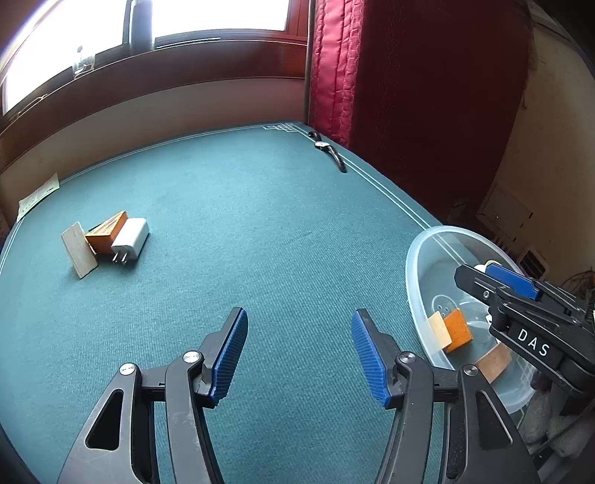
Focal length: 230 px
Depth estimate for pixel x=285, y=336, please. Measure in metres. 0.168 m
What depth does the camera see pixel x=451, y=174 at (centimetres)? 74.2 cm
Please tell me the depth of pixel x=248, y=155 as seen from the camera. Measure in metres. 0.371 m
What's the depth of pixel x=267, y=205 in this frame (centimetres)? 27.6 cm
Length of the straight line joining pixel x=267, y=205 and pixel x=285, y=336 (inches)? 6.5 in
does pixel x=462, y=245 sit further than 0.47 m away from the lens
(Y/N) N
